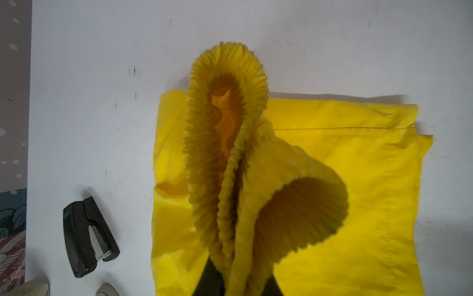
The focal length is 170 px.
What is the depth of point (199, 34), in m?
0.241
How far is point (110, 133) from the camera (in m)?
0.276
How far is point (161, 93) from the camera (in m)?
0.255
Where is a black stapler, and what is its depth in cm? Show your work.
Position in the image: (91, 244)
Opposite edges: (68, 205), (97, 262)
Span in the image = √((97 − 68)² + (262 − 205)²) = 64 px
Actual span ≈ 9.3 cm
Depth = focal length × actual span ÷ span in the image = 170 × 9.3 ÷ 64 = 24.7 cm
